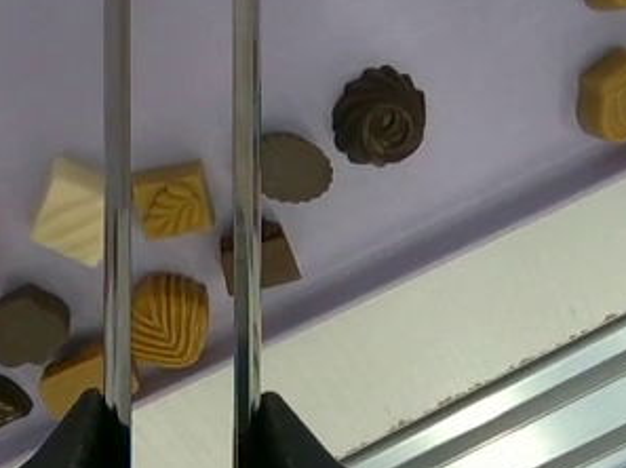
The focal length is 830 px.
- is the chocolate at pixel (378, 110) thinner than 4.7 centimeters across
a: Yes
b: No
- a
- Estimate the distance from the camera to the chocolate at pixel (378, 110).
a: 35.1 centimeters
b: 23.7 centimeters
- b
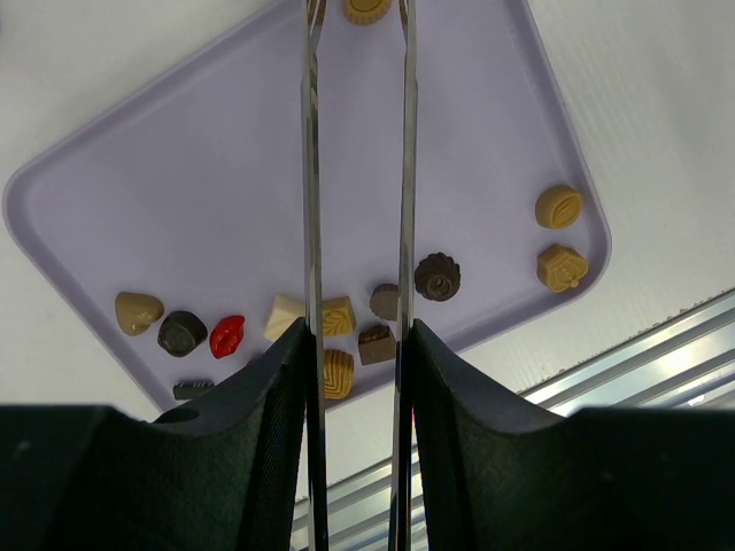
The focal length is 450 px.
- Estimate the distance from the camera to the lilac tray.
a: 17.7 centimeters
b: 11.9 centimeters
c: 26.2 centimeters
- c
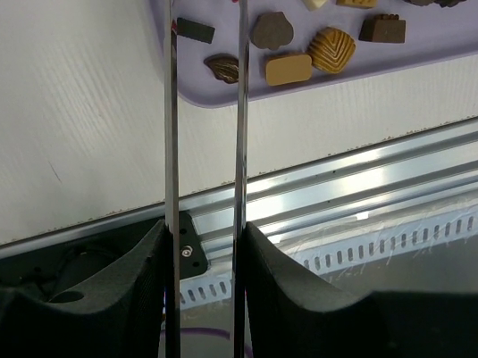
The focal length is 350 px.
- Estimate the distance from the camera to the lilac tray.
a: 25.2 centimeters
b: 45.6 centimeters
- a
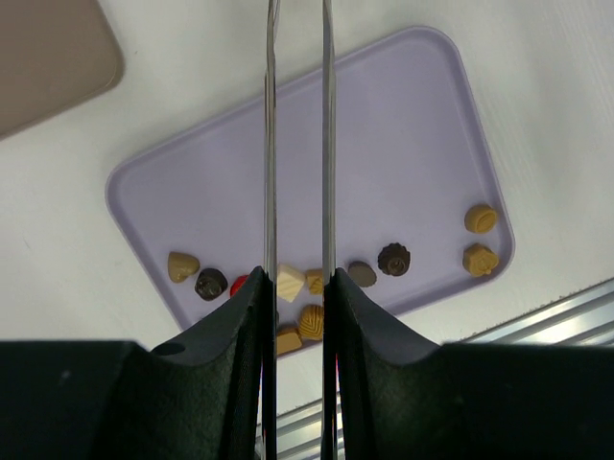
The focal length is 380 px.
- Estimate the distance from the camera to the lilac tray.
a: 31.1 centimeters
b: 49.6 centimeters
- a
